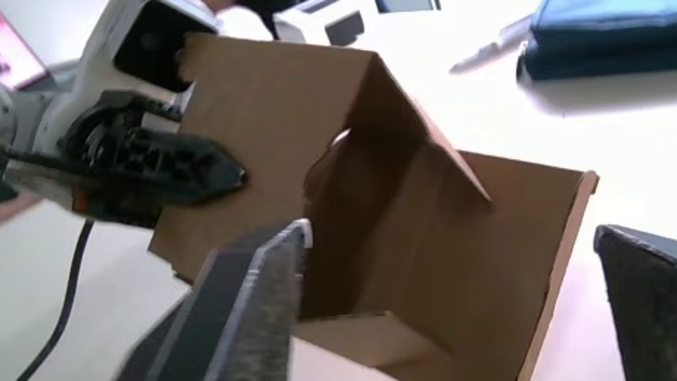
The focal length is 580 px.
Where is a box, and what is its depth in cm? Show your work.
Location: (388, 180)
Edge pixels: (182, 124), (556, 298)
Apparent span = sqrt((556 - 182)^2 + (298 - 124)^2) = 412 px
Physical span ≈ 17.9 cm
Depth = focal length * physical span / apparent span = 580 * 17.9 / 412 = 25.2 cm
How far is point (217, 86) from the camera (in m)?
0.251
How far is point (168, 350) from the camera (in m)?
0.066
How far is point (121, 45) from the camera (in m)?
0.258
